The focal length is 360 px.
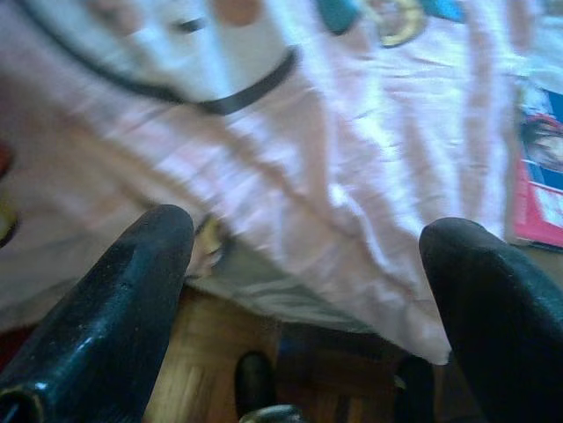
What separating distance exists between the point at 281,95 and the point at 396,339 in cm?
21.7

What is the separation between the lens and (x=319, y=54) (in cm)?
25.1

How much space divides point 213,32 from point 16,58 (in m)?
0.104

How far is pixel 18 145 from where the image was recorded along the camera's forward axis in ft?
0.699

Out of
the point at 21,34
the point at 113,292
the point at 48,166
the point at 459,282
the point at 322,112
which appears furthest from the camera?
the point at 322,112

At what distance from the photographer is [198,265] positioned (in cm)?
25.9

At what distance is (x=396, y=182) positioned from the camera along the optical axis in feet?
0.864

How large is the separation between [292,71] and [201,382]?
580mm

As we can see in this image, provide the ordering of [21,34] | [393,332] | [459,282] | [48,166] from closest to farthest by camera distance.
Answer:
[459,282], [21,34], [48,166], [393,332]

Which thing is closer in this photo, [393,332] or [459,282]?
[459,282]

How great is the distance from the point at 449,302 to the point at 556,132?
298 millimetres

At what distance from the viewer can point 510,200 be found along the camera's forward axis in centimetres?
27.5

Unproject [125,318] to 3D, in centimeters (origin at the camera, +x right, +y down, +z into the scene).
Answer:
(-2.7, 1.8, 6.1)

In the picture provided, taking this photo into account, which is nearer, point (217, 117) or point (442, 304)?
point (442, 304)

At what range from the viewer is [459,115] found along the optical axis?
0.277m

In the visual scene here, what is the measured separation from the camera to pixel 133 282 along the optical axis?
0.211 ft

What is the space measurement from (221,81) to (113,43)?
61 mm

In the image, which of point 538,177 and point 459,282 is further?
point 538,177

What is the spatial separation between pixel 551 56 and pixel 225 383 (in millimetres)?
651

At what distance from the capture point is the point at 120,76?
19.3cm

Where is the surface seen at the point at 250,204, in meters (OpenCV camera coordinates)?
(-0.023, -0.007, 0.244)

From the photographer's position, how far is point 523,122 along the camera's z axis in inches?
11.39

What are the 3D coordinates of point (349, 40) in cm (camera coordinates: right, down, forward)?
(5.2, -13.7, 27.6)
